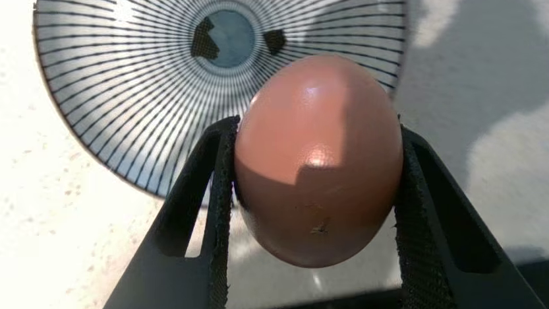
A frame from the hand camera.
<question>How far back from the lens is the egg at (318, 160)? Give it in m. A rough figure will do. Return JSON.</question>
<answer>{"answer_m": 0.09}</answer>
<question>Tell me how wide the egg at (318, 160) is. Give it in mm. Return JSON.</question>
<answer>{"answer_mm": 40}</answer>
